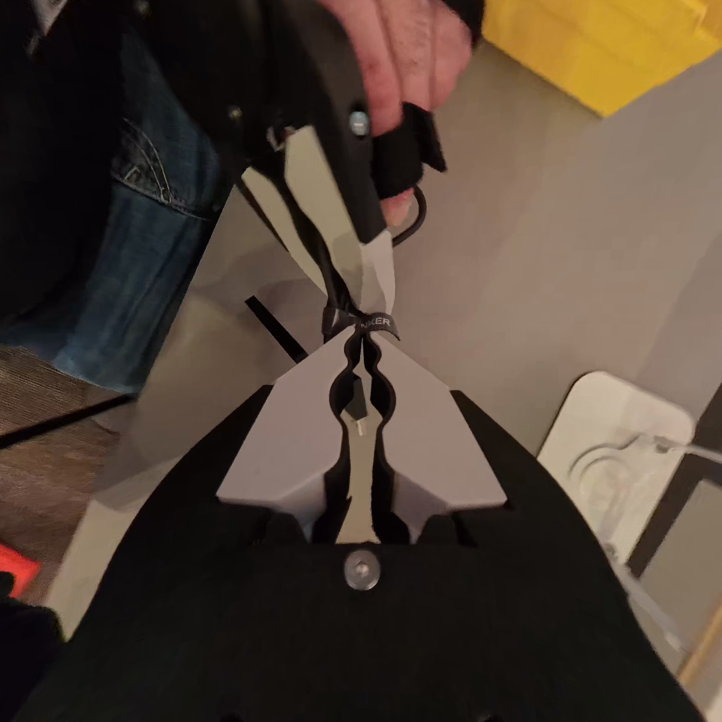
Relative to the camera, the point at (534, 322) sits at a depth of 325 mm.
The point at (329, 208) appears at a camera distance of 112 mm.
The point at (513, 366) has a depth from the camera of 329 mm.
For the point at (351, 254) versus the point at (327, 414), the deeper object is the point at (351, 254).
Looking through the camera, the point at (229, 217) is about 281 mm away.
